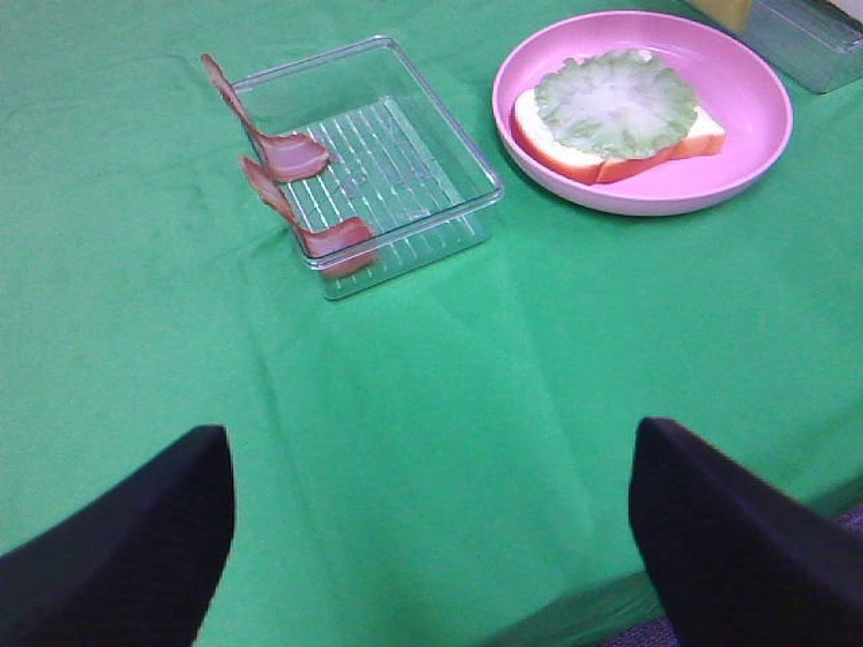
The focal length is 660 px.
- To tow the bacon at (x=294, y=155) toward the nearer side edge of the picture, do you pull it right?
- No.
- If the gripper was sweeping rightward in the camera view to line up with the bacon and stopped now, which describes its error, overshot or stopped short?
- Overshot.
